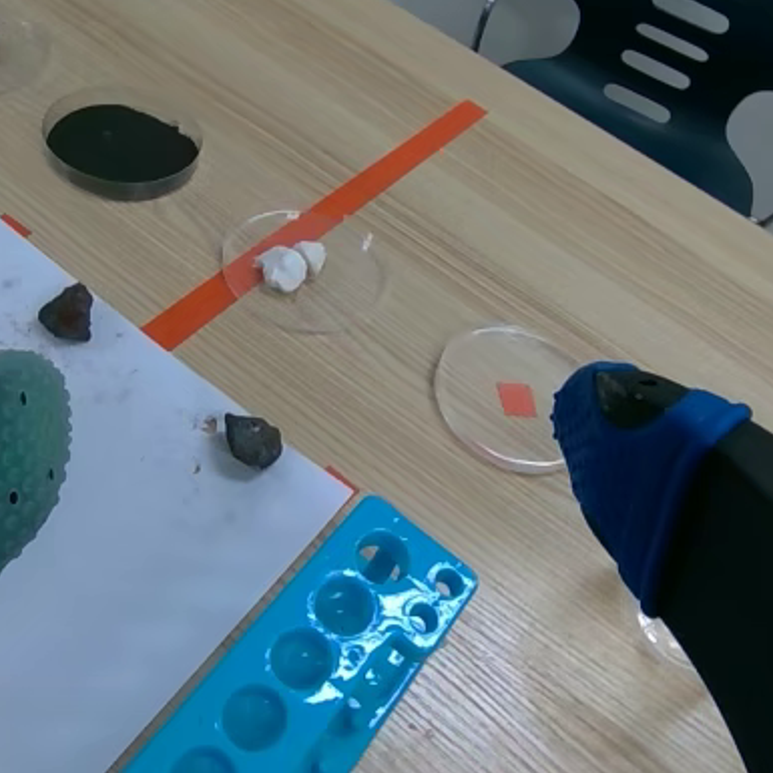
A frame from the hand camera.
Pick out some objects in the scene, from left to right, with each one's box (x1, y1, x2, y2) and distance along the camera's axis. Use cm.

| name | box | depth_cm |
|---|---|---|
| dark rock | [38, 283, 92, 343] | 36.6 |
| clear petri dish | [42, 86, 203, 201] | 45.8 |
| clear petri dish | [221, 209, 388, 333] | 44.4 |
| dark rock | [225, 414, 283, 470] | 35.0 |
| white rock | [255, 247, 309, 293] | 42.2 |
| white rock | [293, 241, 327, 279] | 44.0 |
| clear petri dish | [434, 325, 578, 474] | 42.3 |

